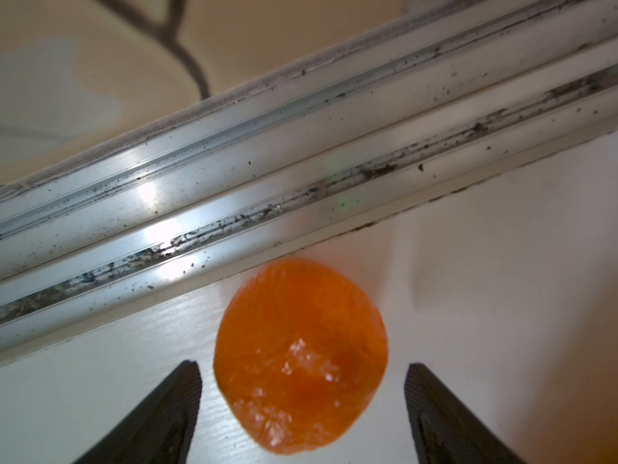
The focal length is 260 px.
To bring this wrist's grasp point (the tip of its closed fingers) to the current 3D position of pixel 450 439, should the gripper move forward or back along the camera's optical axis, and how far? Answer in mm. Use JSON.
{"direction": "back", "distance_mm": 28}

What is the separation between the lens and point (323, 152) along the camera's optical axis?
0.132 meters

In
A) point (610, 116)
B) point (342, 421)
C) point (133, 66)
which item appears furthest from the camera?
point (610, 116)

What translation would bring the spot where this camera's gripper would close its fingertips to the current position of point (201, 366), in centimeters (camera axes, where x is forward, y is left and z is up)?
(2.6, 4.9, -0.9)

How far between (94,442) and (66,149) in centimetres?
14.3

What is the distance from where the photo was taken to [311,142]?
15.0 centimetres

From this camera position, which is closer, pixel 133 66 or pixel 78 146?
pixel 133 66

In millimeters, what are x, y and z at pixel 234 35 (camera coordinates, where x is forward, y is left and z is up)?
(103, 30, 74)

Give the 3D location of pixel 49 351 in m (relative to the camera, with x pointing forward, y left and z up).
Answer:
(0.117, 0.120, -0.052)

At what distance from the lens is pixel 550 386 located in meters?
0.128

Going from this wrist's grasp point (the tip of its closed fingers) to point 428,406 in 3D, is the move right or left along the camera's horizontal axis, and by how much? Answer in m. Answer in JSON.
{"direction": "right", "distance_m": 0.038}

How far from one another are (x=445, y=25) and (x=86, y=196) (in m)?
0.222

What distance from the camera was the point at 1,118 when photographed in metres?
0.101

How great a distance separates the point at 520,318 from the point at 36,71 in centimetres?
21.4

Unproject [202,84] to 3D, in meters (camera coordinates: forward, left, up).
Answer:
(0.129, 0.053, 0.070)

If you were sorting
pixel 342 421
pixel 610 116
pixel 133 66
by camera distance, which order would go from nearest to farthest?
pixel 342 421, pixel 133 66, pixel 610 116

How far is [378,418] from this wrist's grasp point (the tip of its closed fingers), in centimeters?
6.1

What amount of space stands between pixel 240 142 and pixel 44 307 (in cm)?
13.2

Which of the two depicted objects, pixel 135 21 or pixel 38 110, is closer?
pixel 135 21

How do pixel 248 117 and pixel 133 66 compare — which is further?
pixel 248 117

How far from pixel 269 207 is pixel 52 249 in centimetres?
14.0

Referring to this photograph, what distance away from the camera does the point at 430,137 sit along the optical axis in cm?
12.8

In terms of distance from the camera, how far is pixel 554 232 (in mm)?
114

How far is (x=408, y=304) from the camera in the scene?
0.387ft

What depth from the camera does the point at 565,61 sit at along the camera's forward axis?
4.91 inches

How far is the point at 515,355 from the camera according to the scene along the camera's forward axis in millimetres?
124

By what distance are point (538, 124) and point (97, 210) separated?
241 mm
